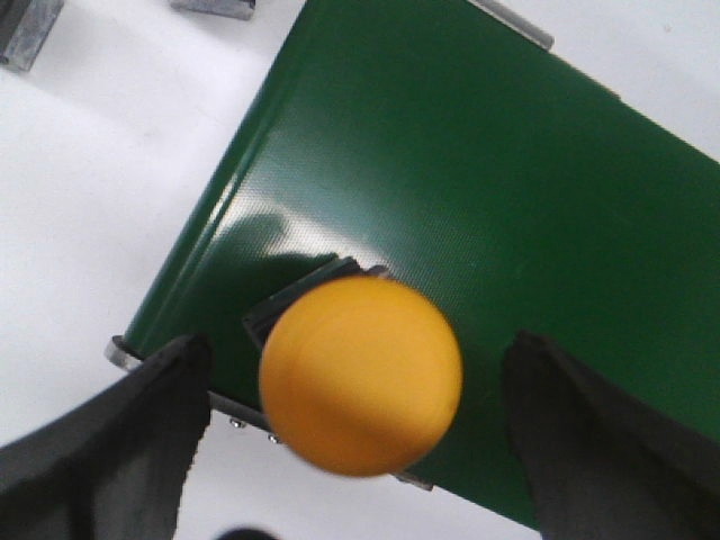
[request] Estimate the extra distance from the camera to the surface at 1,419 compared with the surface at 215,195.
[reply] The surface at 1,419 is farther by 5.0cm.
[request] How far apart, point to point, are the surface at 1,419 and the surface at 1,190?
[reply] approx 9.1cm
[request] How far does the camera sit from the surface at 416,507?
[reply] Estimated at 25.7cm.
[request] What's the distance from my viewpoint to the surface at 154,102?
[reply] The surface at 154,102 sits about 23.3cm away.
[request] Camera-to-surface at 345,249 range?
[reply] That's 17.8cm.
